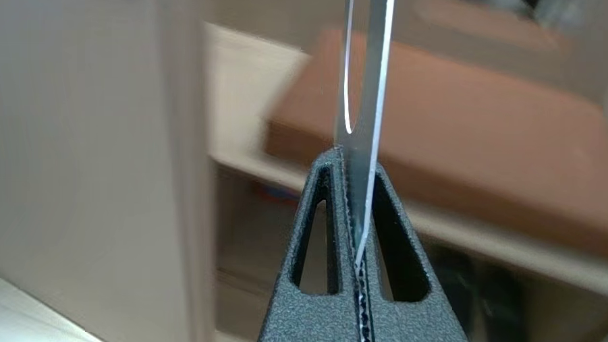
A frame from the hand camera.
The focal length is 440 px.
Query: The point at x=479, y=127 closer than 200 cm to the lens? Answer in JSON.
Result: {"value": true}
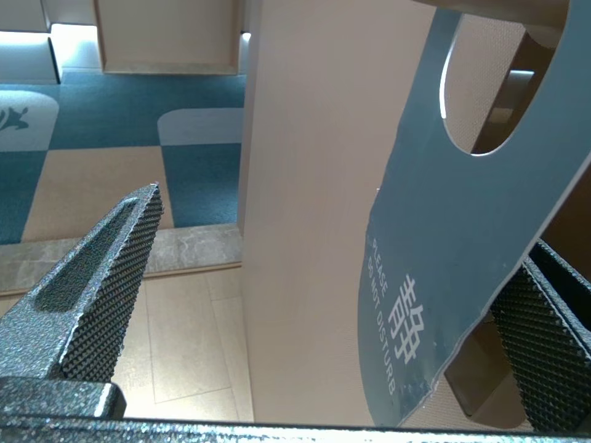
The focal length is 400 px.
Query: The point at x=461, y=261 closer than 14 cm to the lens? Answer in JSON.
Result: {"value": true}
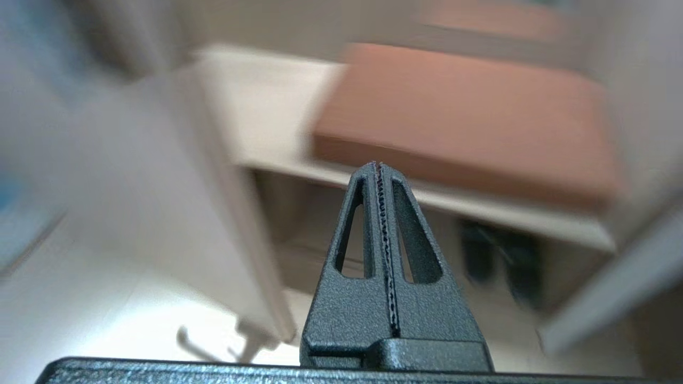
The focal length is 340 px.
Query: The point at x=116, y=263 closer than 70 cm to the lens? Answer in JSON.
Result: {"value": false}
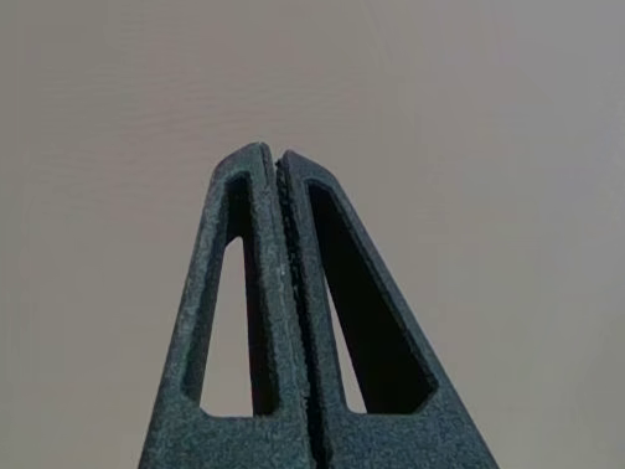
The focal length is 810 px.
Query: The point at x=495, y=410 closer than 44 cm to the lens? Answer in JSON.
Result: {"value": false}
